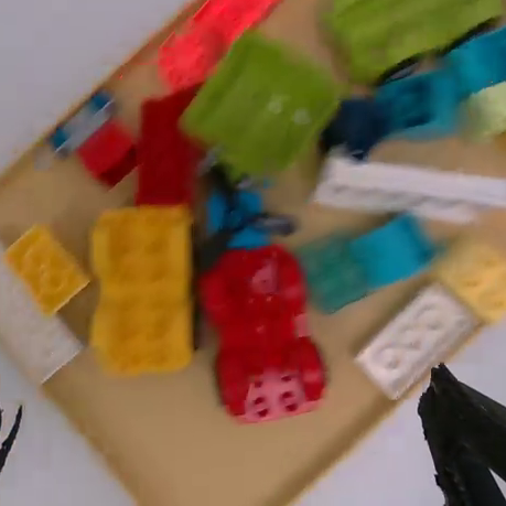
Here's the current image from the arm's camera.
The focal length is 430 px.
If the yellow block at pixel column 141, row 291 should be pushed away from the small brick at pixel column 49, row 268, do the fingers go on its right or left side in the camera image? -> left
Is the yellow block at pixel column 141, row 291's center x pixel coordinate greater than the small brick at pixel column 49, row 268's? -> yes
